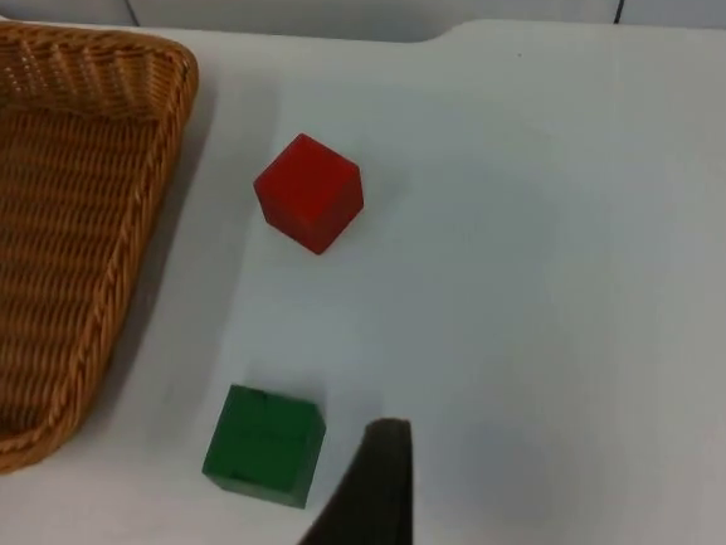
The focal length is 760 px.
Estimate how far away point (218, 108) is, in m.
0.578
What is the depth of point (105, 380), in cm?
47.9
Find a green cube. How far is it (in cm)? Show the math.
Pixel: (263, 443)
Edge pixels: (216, 431), (318, 459)
Size in the image = √((318 - 216)² + (459 - 431)²) = 106 px
Physical size ≈ 6.1 cm
Depth = focal length · physical size / size in the image = 760 · 6.1 / 106 = 43.7 cm
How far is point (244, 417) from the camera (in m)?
0.416
